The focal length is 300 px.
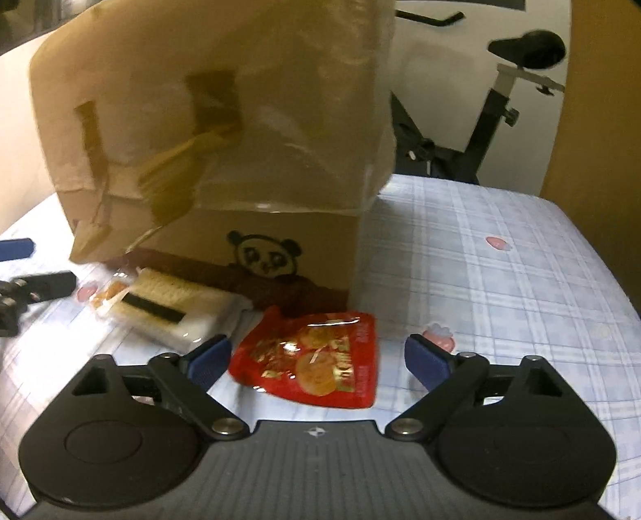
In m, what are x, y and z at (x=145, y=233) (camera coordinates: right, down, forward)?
(-0.101, -0.015, 0.156)

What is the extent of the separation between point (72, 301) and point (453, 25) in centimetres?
142.5

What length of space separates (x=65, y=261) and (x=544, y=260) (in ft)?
1.72

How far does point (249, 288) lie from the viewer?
7.95 inches

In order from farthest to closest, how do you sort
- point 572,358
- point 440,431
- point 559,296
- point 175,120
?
point 559,296 → point 572,358 → point 175,120 → point 440,431

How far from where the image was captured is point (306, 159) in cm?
13.5

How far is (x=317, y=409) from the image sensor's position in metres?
0.16

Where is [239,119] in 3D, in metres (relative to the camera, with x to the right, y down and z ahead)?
(-0.037, -0.065, 0.129)

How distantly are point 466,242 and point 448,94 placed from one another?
3.676 feet

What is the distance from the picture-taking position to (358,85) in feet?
0.36

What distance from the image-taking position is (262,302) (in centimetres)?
20.6

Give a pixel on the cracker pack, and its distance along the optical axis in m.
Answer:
(171, 307), 0.186 m

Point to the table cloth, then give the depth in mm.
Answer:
(502, 278), 243 mm

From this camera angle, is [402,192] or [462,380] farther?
[402,192]

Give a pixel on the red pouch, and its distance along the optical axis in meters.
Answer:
[319, 372], 0.163 meters

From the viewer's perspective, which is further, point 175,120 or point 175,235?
point 175,235

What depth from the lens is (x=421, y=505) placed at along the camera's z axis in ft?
0.11

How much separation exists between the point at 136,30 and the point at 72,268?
25.7 cm

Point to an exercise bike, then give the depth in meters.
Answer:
(502,114), 0.712 meters

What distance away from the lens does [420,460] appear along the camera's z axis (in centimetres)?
4.6

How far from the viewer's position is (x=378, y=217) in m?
0.32
